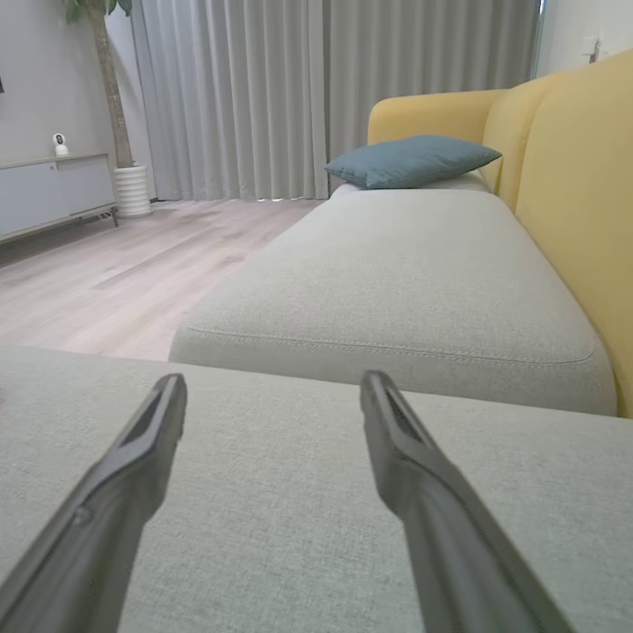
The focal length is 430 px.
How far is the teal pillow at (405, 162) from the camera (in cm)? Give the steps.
Physical span ≈ 50.8 cm
Edge pixels: (339, 176), (487, 147)
Span in the image = √((487 − 339)² + (176 − 147)²) = 151 px
Distance = focal length × physical span ÷ span in the image = 430 × 50.8 ÷ 151 = 144.7 cm
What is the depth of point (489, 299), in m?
0.547
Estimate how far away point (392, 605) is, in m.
0.186
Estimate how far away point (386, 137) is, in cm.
252.7
